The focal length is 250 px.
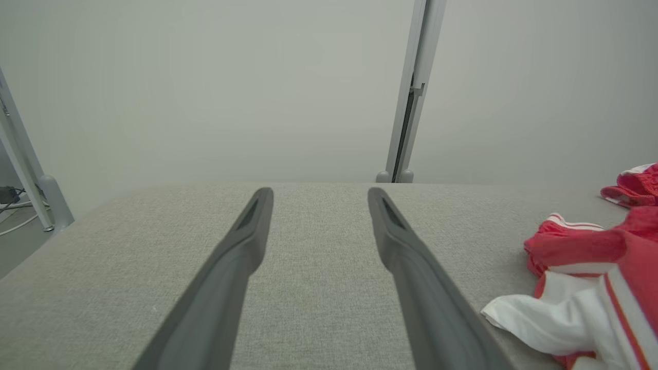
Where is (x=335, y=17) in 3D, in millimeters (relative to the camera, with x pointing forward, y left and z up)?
(587, -19, 378)

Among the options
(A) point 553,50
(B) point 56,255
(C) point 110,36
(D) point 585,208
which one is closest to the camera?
(B) point 56,255

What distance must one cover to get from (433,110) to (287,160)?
0.45m

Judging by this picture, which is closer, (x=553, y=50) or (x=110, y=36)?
(x=110, y=36)

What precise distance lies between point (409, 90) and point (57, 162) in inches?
40.14

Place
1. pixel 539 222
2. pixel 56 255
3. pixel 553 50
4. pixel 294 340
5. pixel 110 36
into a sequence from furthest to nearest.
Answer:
pixel 553 50
pixel 110 36
pixel 539 222
pixel 56 255
pixel 294 340

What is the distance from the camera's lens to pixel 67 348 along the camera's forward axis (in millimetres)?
178

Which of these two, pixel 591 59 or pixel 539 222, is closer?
pixel 539 222

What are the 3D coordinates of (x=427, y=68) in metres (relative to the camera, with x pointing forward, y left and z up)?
(0.672, -0.271, 0.295)

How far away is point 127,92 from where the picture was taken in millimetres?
618

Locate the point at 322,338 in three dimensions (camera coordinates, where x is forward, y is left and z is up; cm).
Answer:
(19.3, 0.4, -12.6)

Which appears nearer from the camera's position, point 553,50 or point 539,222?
point 539,222

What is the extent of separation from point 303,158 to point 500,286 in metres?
0.58

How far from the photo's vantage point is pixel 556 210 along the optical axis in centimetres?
38.0

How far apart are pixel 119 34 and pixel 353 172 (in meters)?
0.69

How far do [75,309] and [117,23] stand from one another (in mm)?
635

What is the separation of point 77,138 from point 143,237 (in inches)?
23.99

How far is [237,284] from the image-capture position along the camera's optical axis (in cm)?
7.0

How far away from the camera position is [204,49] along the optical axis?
59.2cm

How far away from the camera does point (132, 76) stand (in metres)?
0.60

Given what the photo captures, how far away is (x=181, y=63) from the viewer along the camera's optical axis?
1.971 feet

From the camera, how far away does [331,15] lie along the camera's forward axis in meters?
0.58

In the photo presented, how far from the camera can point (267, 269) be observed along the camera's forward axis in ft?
0.83
